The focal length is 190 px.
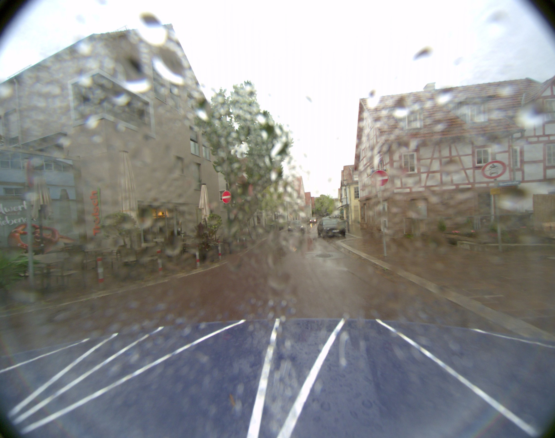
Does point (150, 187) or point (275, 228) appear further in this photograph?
point (275, 228)

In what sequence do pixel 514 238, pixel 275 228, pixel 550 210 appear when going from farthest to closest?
pixel 275 228 → pixel 550 210 → pixel 514 238

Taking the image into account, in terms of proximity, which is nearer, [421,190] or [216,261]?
[216,261]

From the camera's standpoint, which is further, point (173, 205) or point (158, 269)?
point (173, 205)

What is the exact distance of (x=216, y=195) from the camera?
1886 centimetres

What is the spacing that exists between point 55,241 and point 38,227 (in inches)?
92.2

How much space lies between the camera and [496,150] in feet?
36.0

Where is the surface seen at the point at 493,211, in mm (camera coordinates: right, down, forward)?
(12341, -561, 11169)

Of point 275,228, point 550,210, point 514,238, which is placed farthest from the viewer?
point 275,228

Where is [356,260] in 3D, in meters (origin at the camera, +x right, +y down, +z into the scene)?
(2.91, 1.47, 7.26)

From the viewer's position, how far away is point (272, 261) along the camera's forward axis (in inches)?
310

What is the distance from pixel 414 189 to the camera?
11.5 metres

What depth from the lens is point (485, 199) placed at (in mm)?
11784

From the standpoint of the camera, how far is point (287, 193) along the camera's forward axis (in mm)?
47090

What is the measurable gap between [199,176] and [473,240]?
58.3 feet

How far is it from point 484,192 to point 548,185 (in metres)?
4.90

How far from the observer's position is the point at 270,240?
1609 cm

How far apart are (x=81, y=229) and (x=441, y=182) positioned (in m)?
20.4

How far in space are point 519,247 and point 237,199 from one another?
13596 millimetres

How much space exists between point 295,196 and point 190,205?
39886 mm

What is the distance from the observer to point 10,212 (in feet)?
28.8

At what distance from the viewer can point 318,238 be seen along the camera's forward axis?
15428 mm

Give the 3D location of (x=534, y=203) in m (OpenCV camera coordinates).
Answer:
(12.49, -0.87, 9.53)
